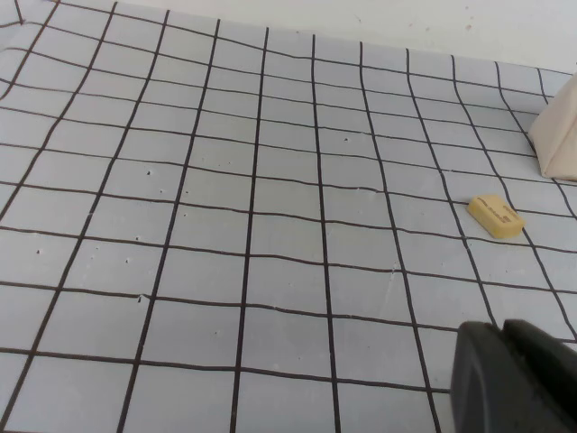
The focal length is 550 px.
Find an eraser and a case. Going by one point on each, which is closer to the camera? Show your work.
Eraser: pixel (496, 216), depth ≈ 41.2 cm
Case: pixel (561, 143), depth ≈ 45.5 cm
Compare the depths: 41.2 < 45.5
Closer: eraser
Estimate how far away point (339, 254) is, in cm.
36.4
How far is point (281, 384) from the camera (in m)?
0.288
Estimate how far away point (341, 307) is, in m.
0.331
